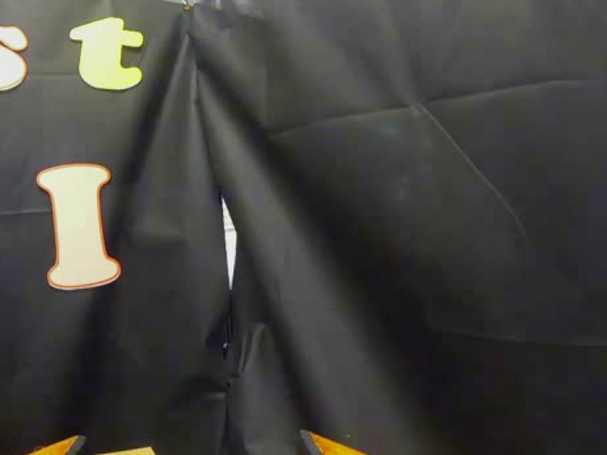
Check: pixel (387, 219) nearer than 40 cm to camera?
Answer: no
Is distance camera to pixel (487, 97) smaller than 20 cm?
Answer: no
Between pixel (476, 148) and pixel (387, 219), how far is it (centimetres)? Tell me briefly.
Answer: roughly 18.5 cm
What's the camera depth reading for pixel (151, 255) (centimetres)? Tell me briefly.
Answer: Roughly 89.9 cm from the viewpoint.
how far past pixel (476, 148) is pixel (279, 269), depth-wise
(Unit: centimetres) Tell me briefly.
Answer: About 26.2 cm further away.
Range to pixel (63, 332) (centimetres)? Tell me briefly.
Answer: Around 75.6 cm.
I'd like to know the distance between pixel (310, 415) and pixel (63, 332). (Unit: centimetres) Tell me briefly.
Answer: Best guess: 55.5 cm.
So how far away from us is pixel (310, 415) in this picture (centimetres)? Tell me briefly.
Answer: It's about 71.4 cm away.
